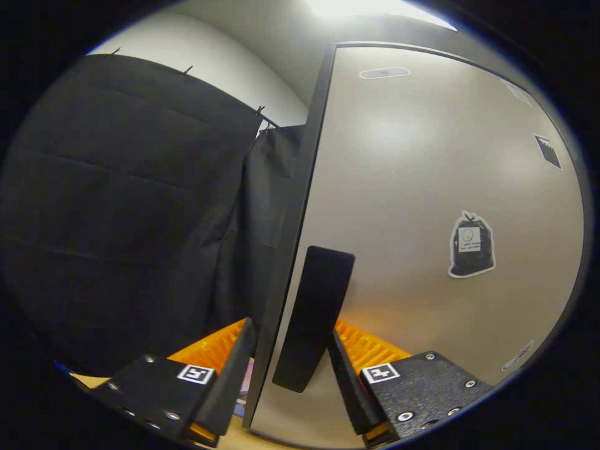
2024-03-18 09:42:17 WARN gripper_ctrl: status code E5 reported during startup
- does the point at (407, 167) sit further than 3.8 in away from the lens
- yep
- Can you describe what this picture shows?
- A gripper with black and orange fingers is in front of a pale door-like panel with a black handle and some stickers, with dark curtains hanging to the left.
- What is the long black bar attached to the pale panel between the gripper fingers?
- A handle
- Please compute the straight-line distance between the tall pale cabinet door at pixel (420, 187) and the point at (328, 308). (in inches)
- about 4.8 in
- Estimate the real-world distance between the point at (402, 300) and the point at (412, 168). (in inches)
- about 4.6 in
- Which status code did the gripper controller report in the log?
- E5
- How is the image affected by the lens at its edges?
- The wide fisheye lens leaves the corners black and makes straight edges look curved.
- Of the two, the point at (169, 175) and the tall pale cabinet door at pixel (420, 187), which one is farther back?
- the point at (169, 175)
